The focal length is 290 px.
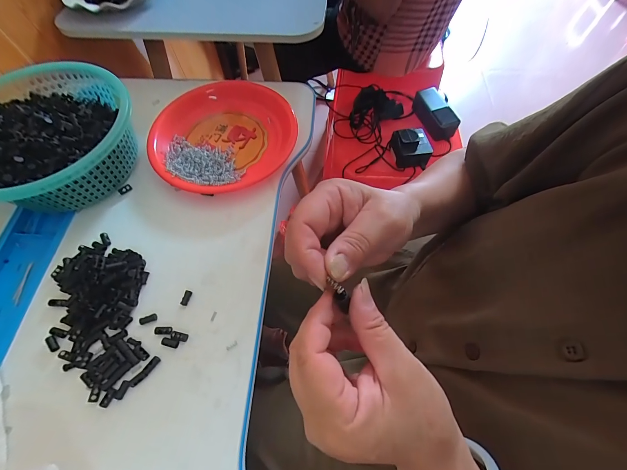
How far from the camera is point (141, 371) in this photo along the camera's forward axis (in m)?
0.33

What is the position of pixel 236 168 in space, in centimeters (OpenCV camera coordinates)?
(-12.2, -10.6, 45.9)

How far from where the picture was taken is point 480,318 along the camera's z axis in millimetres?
247

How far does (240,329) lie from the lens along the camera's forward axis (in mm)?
347

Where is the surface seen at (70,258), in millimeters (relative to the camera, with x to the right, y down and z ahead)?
(-333, 32, 397)

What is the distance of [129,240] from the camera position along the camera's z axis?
1.332 feet

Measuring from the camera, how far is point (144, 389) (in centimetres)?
32.1

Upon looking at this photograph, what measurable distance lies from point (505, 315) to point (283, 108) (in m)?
0.45

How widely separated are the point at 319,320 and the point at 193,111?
1.573 feet

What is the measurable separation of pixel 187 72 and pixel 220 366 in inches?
49.22

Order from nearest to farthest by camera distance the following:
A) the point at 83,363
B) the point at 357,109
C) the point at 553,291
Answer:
the point at 553,291, the point at 83,363, the point at 357,109

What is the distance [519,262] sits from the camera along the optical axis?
22.8 cm

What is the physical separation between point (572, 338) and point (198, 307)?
1.177 ft

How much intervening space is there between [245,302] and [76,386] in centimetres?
20.4

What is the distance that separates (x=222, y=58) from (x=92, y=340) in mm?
1917

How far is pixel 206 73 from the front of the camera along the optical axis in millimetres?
1327

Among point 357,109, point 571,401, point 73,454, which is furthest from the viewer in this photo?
point 357,109

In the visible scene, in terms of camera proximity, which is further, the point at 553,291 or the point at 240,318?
the point at 240,318

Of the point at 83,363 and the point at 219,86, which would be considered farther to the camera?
the point at 219,86

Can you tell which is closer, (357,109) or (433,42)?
(357,109)

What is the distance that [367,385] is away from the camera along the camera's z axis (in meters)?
0.16

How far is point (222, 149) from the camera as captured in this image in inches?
18.67

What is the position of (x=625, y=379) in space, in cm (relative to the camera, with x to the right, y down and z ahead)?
(17.9, 8.3, 16.6)
